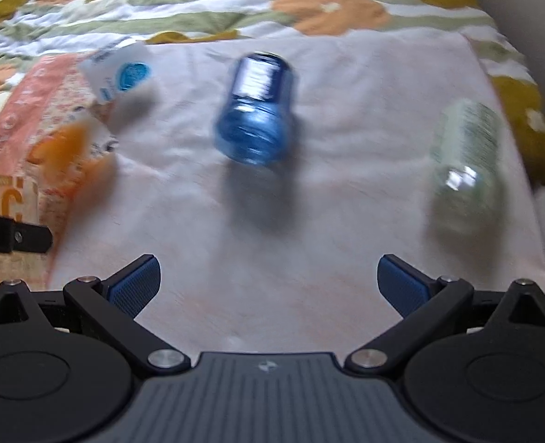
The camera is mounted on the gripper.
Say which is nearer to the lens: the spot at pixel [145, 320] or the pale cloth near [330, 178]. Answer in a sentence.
Comparing the spot at pixel [145, 320] with the pale cloth near [330, 178], the nearer to the camera is the spot at pixel [145, 320].
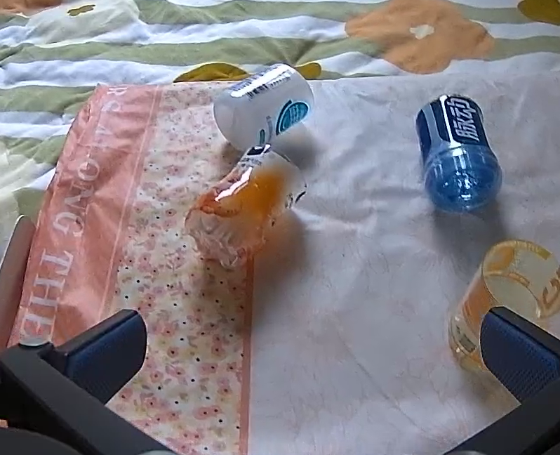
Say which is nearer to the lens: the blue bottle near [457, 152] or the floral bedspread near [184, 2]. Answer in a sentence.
Comparing the blue bottle near [457, 152] with the floral bedspread near [184, 2], the nearer to the camera is the blue bottle.
